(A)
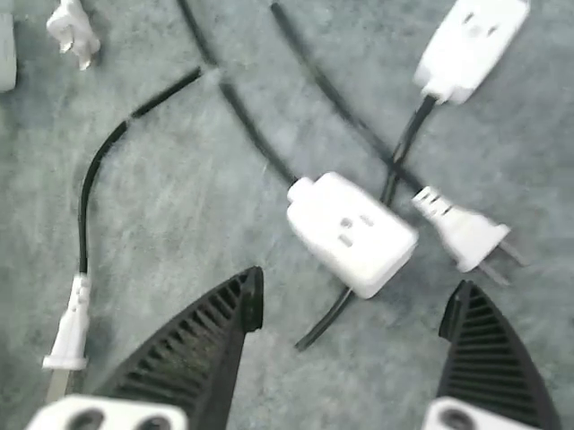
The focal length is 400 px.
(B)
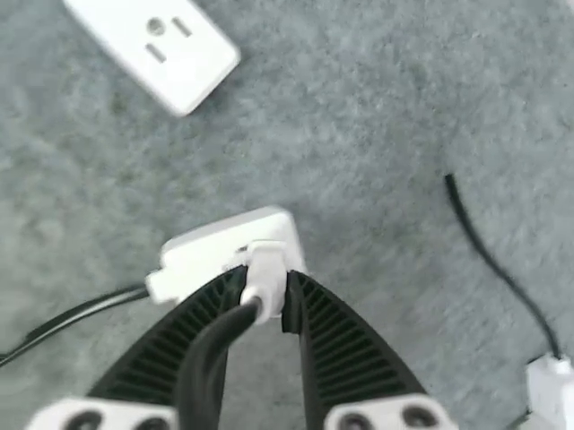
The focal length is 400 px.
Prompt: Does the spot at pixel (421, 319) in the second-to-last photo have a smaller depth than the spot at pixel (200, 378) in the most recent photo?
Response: No

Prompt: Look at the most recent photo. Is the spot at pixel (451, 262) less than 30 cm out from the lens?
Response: Yes

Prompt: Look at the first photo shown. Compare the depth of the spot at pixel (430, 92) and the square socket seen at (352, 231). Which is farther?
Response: The spot at pixel (430, 92)

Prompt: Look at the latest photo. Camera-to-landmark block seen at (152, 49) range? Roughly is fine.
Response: 13 cm

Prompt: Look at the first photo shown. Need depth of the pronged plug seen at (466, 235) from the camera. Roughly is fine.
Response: 17 cm

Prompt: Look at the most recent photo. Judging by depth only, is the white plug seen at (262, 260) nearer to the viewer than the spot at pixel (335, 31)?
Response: Yes

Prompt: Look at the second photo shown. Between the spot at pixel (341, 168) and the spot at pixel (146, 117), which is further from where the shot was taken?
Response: The spot at pixel (341, 168)

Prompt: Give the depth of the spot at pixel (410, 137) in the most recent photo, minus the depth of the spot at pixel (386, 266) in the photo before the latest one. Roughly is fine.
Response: 4 cm

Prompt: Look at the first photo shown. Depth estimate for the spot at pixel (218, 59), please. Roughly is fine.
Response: 22 cm

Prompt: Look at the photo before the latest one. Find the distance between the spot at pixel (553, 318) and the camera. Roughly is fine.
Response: 17 cm

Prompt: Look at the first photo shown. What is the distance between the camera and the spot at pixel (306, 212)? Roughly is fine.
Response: 17 cm

